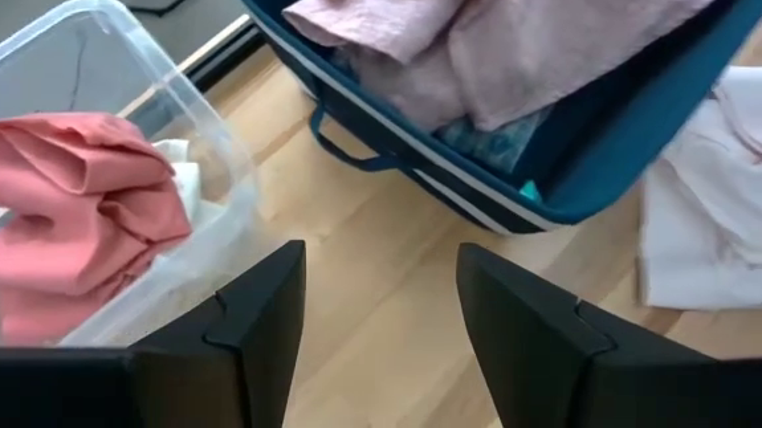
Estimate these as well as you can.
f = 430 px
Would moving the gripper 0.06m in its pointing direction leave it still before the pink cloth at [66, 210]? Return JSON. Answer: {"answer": true}
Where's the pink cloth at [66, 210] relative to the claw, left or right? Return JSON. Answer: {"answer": "left"}
